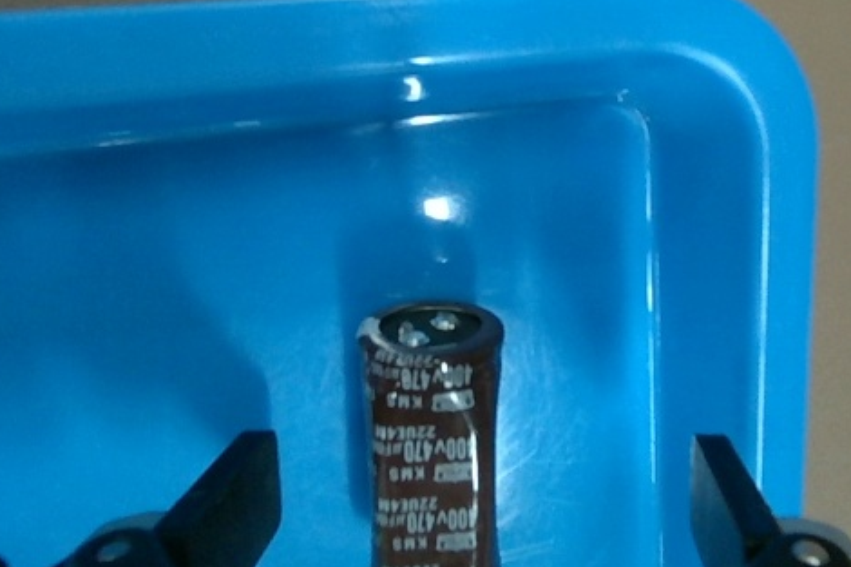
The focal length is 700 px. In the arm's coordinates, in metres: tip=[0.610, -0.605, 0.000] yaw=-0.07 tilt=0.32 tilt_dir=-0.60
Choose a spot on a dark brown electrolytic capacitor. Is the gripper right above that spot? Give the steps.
Dark brown electrolytic capacitor: at (428, 455)
Where the gripper would land: (485, 474)
Error right in the picture ≈ -0.015 m
Error up in the picture ≈ 0.021 m
Picture right, in the arm's axes = (cos(yaw), sin(yaw)) = (cos(-0.07), sin(-0.07)) = (0.998, -0.070)
Picture up, in the arm's axes = (-sin(yaw), cos(yaw)) = (0.070, 0.998)
Move = error right × picture right + error up × picture up = -0.015 × (0.998, -0.070) + 0.021 × (0.070, 0.998) = (-0.013, 0.022) m
New position = tip + move = (0.610, -0.605) + (-0.013, 0.022) = (0.597, -0.583) m
Distance to move = √((-0.013)² + 0.022²) = 0.026 m
Lined up (within 0.02 m)? 0.026 ≥ 0.02, so no
